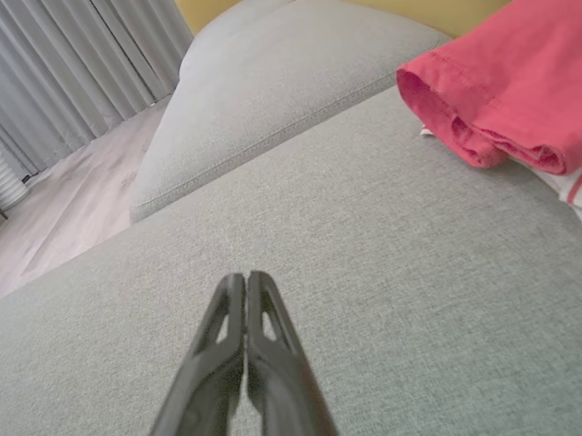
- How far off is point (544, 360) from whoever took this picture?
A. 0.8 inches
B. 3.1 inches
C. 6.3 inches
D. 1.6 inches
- C. 6.3 inches
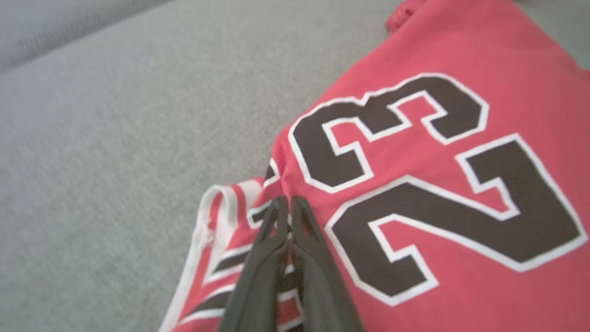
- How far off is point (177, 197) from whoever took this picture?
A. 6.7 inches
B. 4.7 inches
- B. 4.7 inches
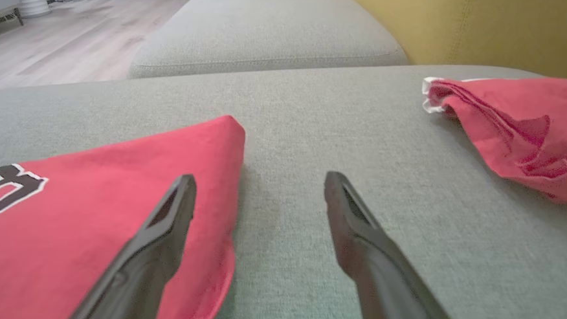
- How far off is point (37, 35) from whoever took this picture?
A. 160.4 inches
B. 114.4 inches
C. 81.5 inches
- C. 81.5 inches
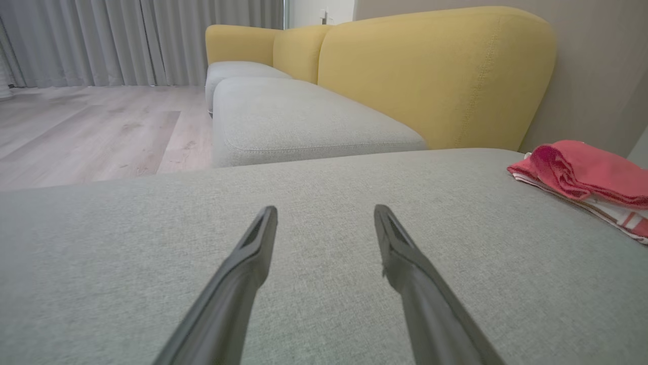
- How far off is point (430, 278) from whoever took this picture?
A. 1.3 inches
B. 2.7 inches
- B. 2.7 inches
